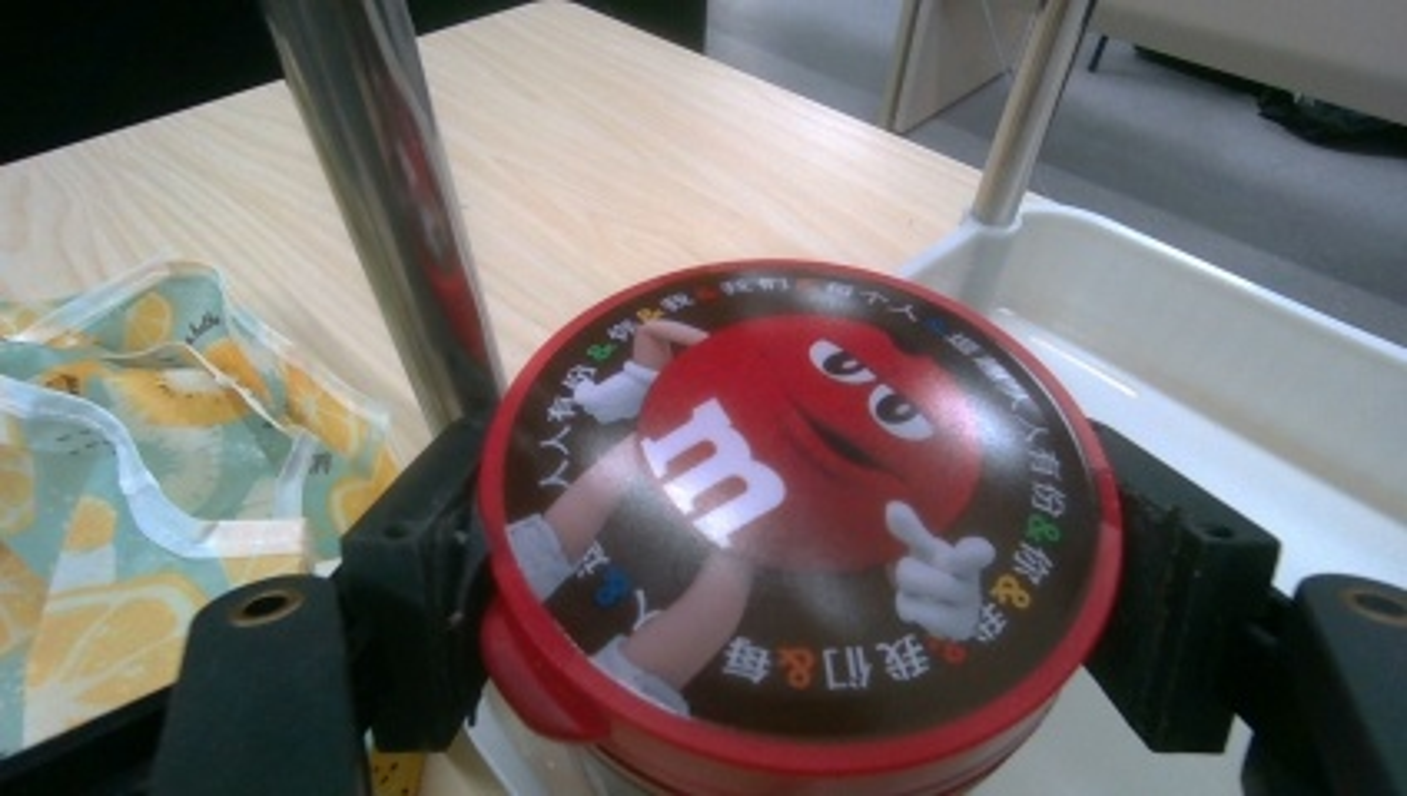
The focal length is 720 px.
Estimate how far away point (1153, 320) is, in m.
0.20
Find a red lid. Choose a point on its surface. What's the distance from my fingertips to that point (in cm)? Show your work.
Where the fingertips would meet: at (759, 440), depth ≈ 11.2 cm
Red lid: at (798, 505), depth ≈ 7.3 cm
Forward = object depth - fingertip depth = 7.3 - 11.2 = -3.9 cm
Right of the fingertips ≈ 0.1 cm
Down from the fingertips ≈ 0.4 cm
Total distance = √(forward² + right² + down²) = √((-3.9)² + 0.1² + 0.4²) = 3.9 cm
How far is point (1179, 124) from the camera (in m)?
1.72
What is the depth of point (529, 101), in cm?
40.6
